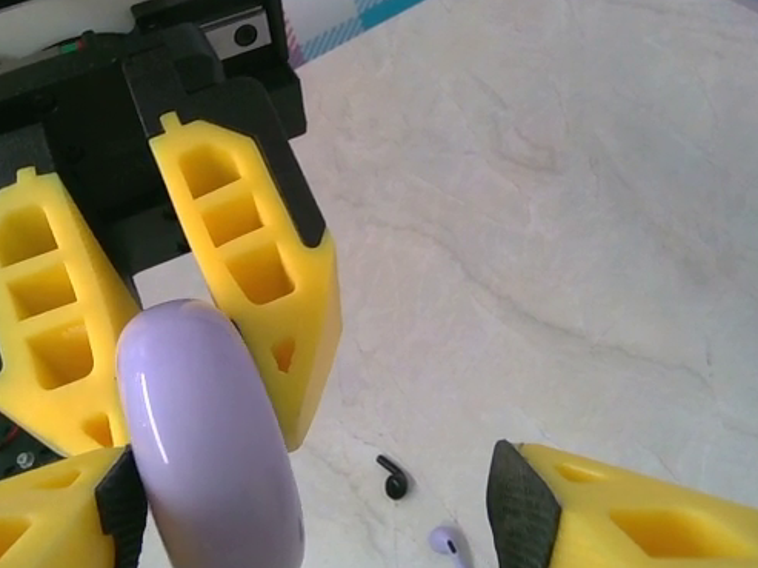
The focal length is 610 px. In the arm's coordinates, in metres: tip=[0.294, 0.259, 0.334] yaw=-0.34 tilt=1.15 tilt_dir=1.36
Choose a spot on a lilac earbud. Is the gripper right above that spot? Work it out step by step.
Lilac earbud: pixel (446, 541)
Where the gripper would land: (317, 478)
Error right in the picture: about -0.010 m (as if seen from straight overhead; perspective puts the point's pixel right of the landing spot)
Error up in the picture: about 0.059 m (as if seen from straight overhead; perspective puts the point's pixel below the landing spot)
Picture right, in the arm's axes = (cos(yaw), sin(yaw)) = (cos(-0.34), sin(-0.34)) = (0.943, -0.333)
Picture up, in the arm's axes = (-sin(yaw), cos(yaw)) = (0.333, 0.943)
Move = error right * picture right + error up * picture up = -0.010 * (0.943, -0.333) + 0.059 * (0.333, 0.943) = (0.010, 0.059) m
Goal = tip + move = (0.294, 0.259) + (0.010, 0.059) = (0.304, 0.318) m
Distance to move = sqrt(0.010^2 + 0.059^2) = 0.060 m
Lined up (within 0.02 m)? 0.060 >= 0.02, so no
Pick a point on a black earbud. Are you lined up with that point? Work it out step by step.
Black earbud: pixel (395, 487)
Where the gripper would land: (317, 478)
Error right in the picture: about -0.039 m (as if seen from straight overhead; perspective puts the point's pixel right of the landing spot)
Error up in the picture: about 0.094 m
Picture right, in the arm's axes = (cos(yaw), sin(yaw)) = (cos(-0.34), sin(-0.34)) = (0.943, -0.333)
Picture up, in the arm's axes = (-sin(yaw), cos(yaw)) = (0.333, 0.943)
Move = error right * picture right + error up * picture up = -0.039 * (0.943, -0.333) + 0.094 * (0.333, 0.943) = (-0.005, 0.102) m
Goal = tip + move = (0.294, 0.259) + (-0.005, 0.102) = (0.289, 0.361) m
Distance to move = sqrt((-0.005)^2 + 0.102^2) = 0.102 m
Lined up (within 0.02 m)? 0.102 >= 0.02, so no
